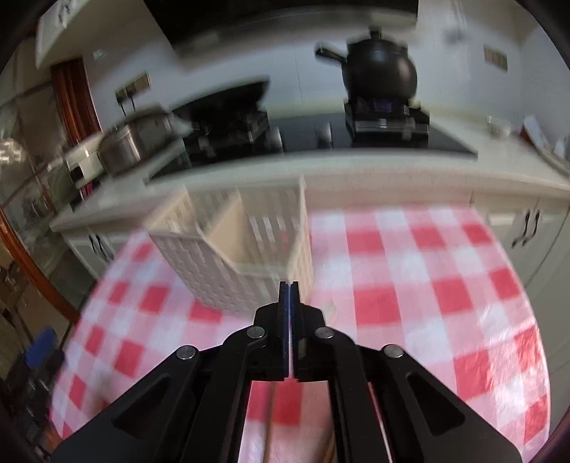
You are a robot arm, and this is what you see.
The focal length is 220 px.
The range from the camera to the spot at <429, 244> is 0.299 meters.
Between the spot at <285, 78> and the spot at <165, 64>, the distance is 0.570 meters.
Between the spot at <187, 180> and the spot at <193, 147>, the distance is 0.211 meters.
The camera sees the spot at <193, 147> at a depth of 0.557 meters.
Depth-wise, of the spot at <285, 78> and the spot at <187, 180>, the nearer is the spot at <187, 180>.
